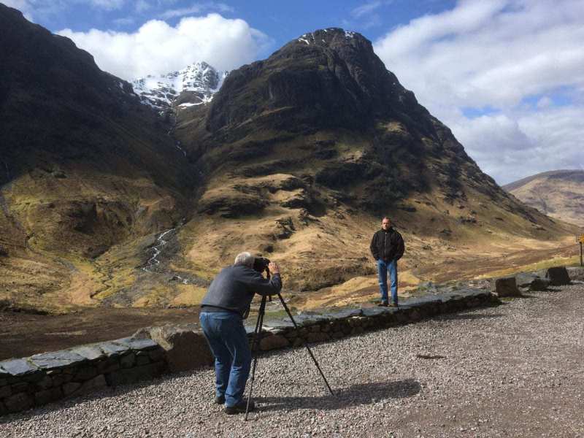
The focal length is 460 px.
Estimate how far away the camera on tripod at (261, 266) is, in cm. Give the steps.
Endpoints: (256, 256), (268, 277)
True size ≈ 42.4 cm
Apparent size = √((268 − 256)² + (277 − 256)²) = 24 px
Depth = focal length × true size ÷ apparent size = 460 × 42.4 ÷ 24 = 812.7 cm
